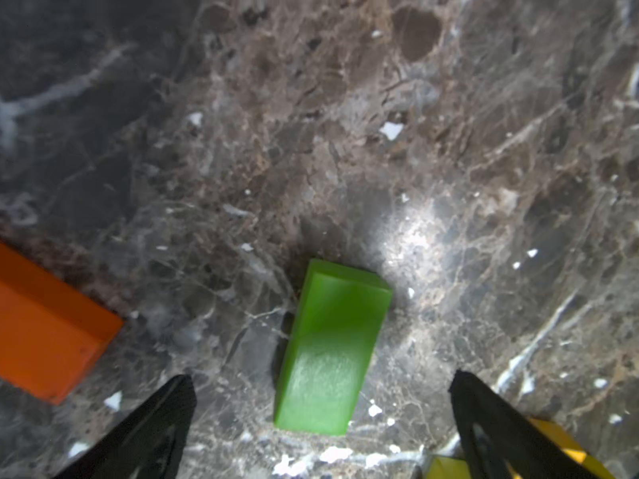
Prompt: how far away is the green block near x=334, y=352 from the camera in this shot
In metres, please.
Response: 0.099 m

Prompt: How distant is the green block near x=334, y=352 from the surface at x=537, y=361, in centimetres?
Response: 10.3 cm

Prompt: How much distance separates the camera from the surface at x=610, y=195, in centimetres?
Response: 11.2 cm

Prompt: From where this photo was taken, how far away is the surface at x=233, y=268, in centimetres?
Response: 10.3 cm

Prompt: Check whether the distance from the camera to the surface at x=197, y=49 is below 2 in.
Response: nope

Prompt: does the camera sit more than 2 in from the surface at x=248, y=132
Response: yep

